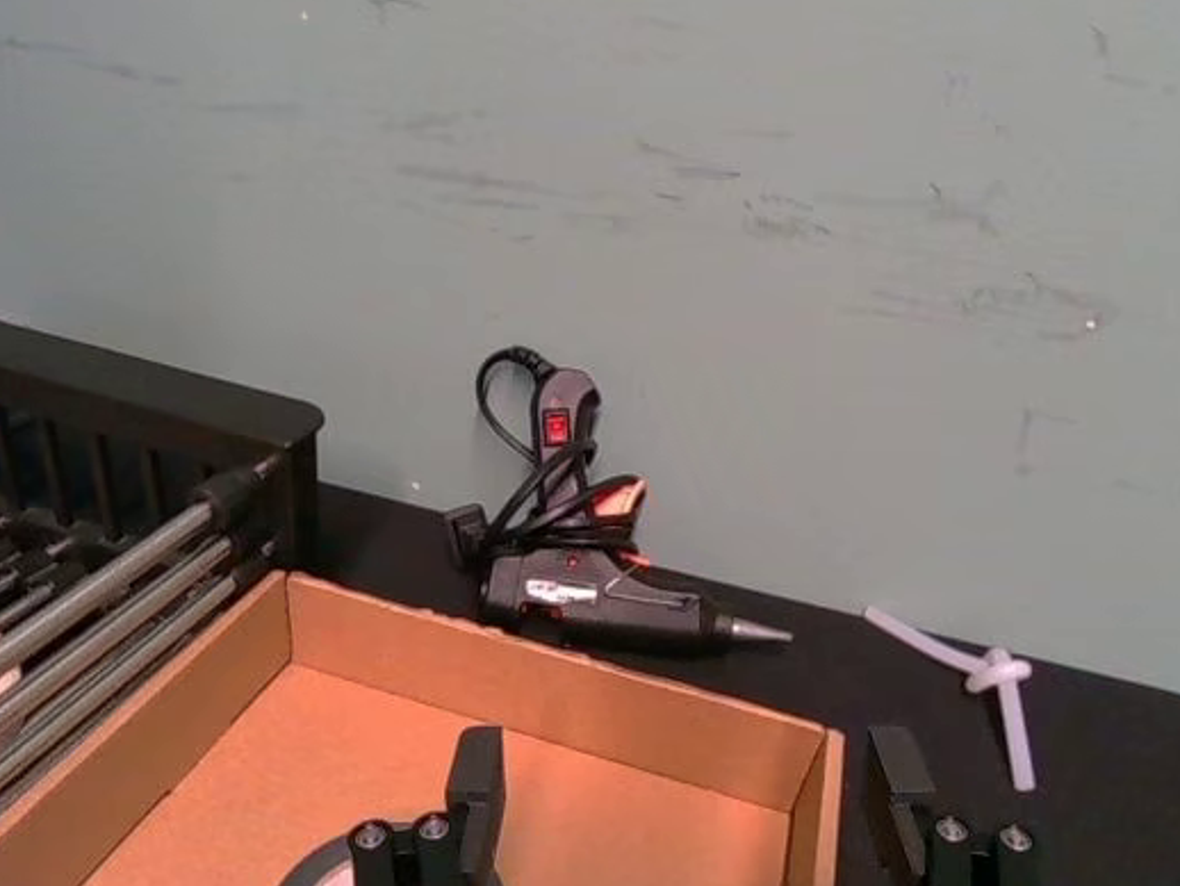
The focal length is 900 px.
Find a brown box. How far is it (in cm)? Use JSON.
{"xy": [673, 811], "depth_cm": 29.6}
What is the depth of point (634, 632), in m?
0.355
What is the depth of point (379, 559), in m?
0.395
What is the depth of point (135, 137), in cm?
38.5
